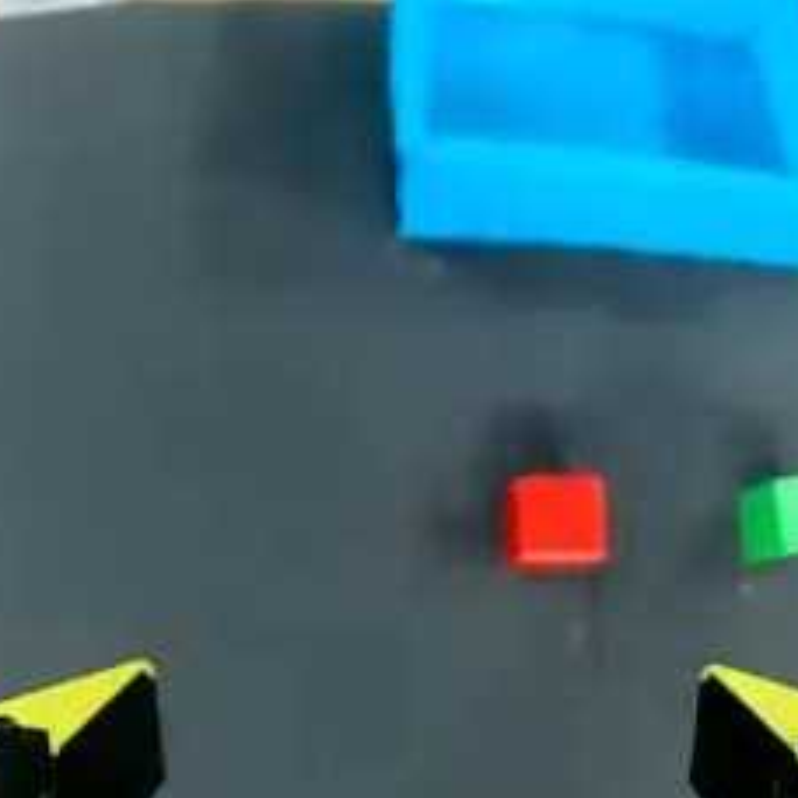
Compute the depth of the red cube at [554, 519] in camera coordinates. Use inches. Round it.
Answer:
10 in.
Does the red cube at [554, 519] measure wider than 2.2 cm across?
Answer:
Yes.
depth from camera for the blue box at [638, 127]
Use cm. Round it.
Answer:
35 cm.
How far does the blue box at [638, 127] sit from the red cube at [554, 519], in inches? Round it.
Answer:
8 in.
